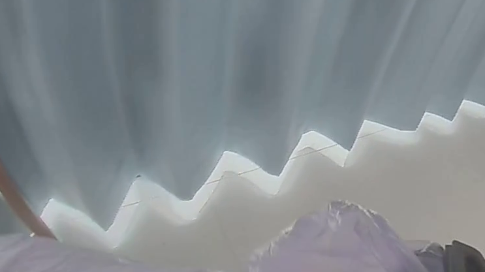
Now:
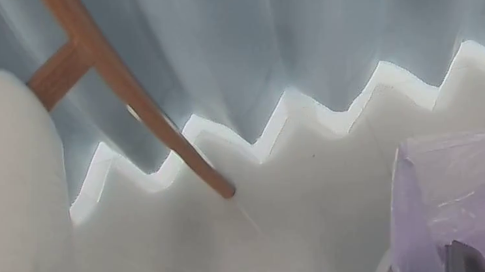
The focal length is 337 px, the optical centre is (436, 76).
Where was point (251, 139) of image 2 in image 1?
[104, 224]
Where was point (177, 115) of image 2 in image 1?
[37, 199]
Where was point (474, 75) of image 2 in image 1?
[316, 162]
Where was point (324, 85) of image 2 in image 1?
[169, 176]
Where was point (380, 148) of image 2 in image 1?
[226, 233]
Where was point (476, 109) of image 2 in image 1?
[316, 193]
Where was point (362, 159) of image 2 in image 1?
[209, 244]
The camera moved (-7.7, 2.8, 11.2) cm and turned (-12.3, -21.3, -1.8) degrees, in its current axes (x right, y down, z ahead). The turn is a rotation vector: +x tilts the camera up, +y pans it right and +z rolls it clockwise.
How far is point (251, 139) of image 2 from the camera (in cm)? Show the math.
In image 1: (104, 224)
Lens distortion: too large to triangulate
Depth ≈ 56.7 cm
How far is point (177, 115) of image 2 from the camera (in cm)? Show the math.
In image 1: (37, 199)
Lens distortion: too large to triangulate
Depth ≈ 52.8 cm
